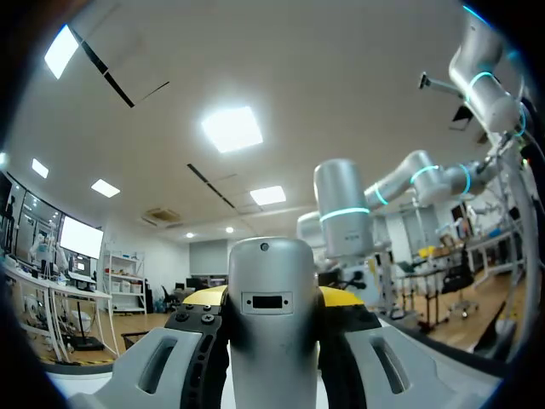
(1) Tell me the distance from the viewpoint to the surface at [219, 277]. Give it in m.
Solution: About 4.91 m
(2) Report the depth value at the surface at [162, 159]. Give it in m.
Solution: About 2.17 m
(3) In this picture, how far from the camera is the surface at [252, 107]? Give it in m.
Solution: About 1.72 m
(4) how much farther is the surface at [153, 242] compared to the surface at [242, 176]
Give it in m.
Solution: About 1.51 m
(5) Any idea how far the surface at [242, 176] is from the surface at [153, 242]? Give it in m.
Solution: About 3.75 m
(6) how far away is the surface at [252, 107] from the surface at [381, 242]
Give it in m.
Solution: About 2.09 m
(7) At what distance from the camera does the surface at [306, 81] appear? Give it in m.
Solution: About 1.45 m
